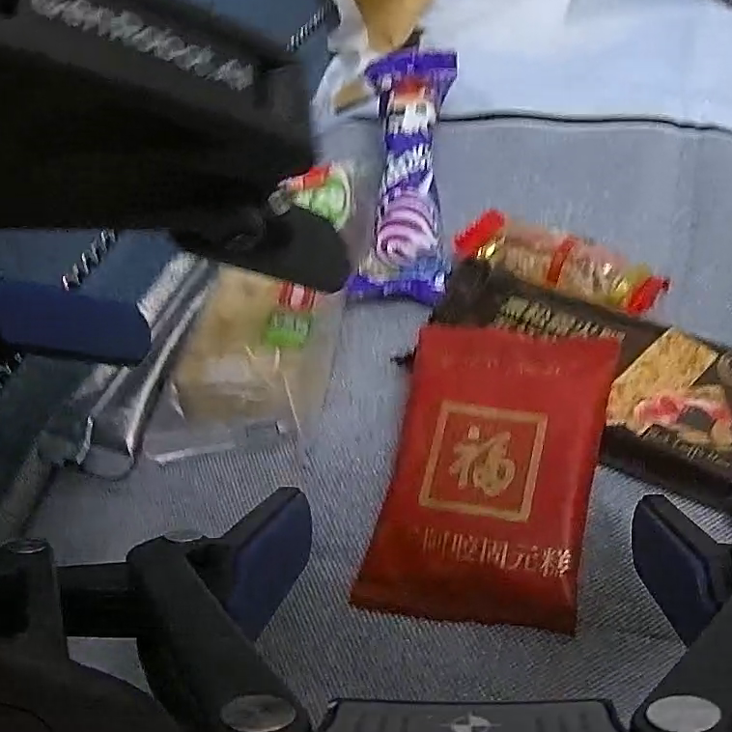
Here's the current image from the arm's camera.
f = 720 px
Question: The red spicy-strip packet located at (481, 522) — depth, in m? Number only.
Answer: 0.164

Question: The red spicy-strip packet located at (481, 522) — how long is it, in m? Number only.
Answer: 0.075

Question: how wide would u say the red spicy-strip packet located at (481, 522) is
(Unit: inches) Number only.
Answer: 1.9

